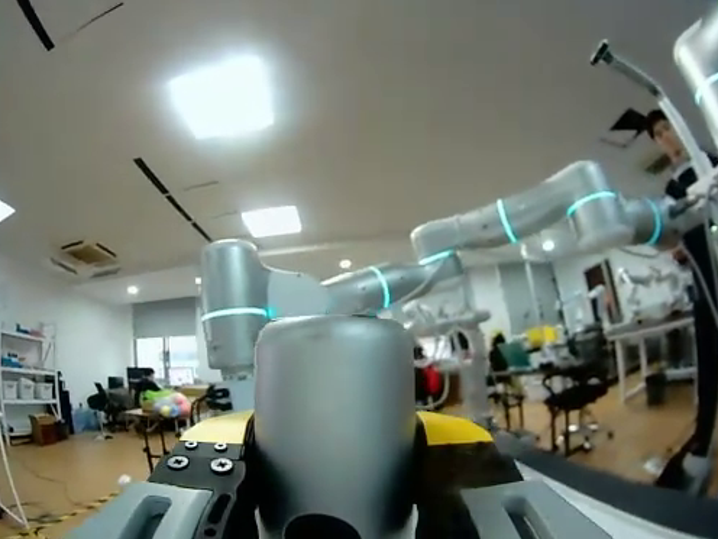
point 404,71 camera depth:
1.694m.
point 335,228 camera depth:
3.755m.
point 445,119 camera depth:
2.169m.
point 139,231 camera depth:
2.802m.
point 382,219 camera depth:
3.727m.
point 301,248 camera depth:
4.057m.
